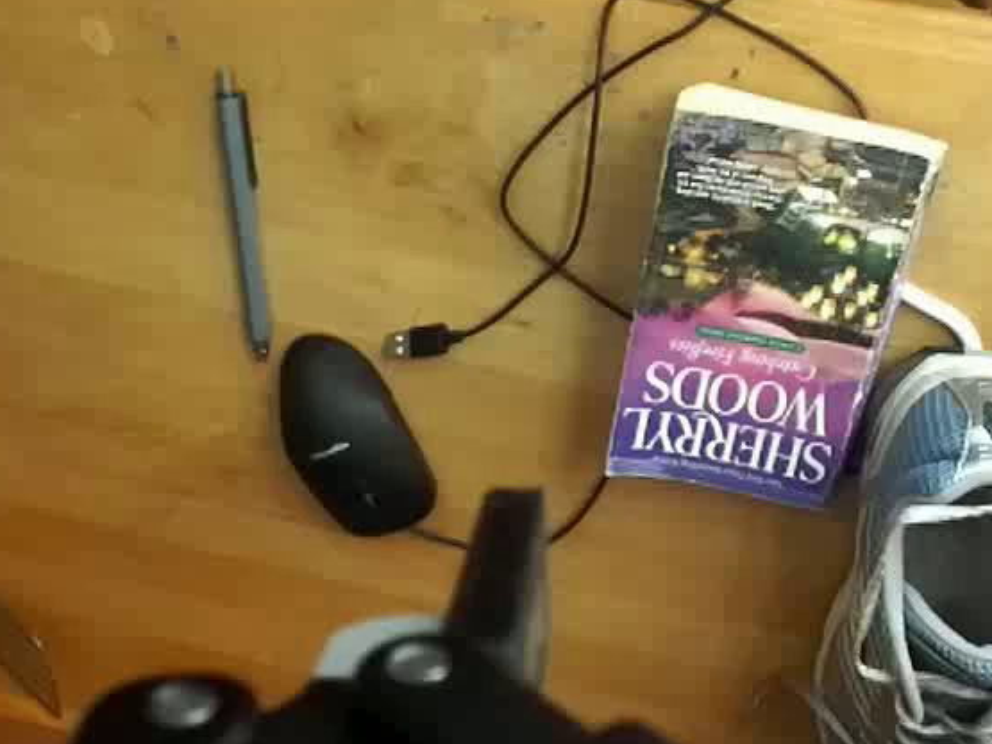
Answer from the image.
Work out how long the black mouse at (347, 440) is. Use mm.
105 mm
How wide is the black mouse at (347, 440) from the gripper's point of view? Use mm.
57 mm
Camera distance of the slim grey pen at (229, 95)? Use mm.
589 mm
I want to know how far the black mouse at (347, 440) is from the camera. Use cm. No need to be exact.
62 cm
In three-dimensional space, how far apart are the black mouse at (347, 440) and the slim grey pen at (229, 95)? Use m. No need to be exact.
0.17 m
